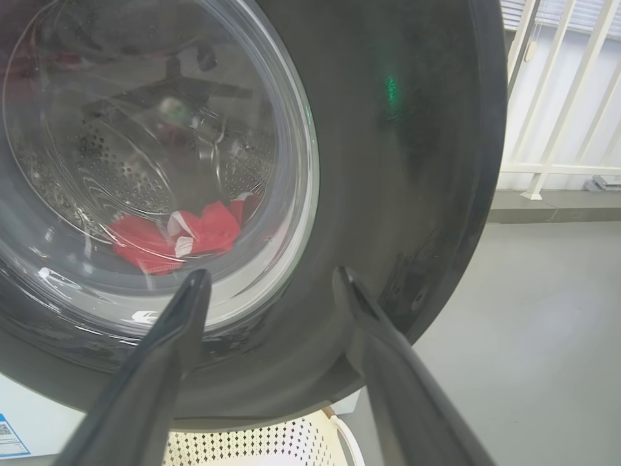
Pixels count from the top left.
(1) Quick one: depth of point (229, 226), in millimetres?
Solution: The depth is 380 millimetres.
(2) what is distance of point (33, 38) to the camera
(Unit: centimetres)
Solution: Somewhere near 24.4 centimetres.
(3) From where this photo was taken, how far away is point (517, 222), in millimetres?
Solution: The camera is 1631 millimetres from point (517, 222).
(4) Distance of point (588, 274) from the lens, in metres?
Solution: The camera is 1.223 metres from point (588, 274).
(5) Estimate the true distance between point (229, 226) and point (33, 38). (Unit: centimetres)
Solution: About 25.4 centimetres, straight-line.
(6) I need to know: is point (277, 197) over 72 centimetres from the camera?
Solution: No.
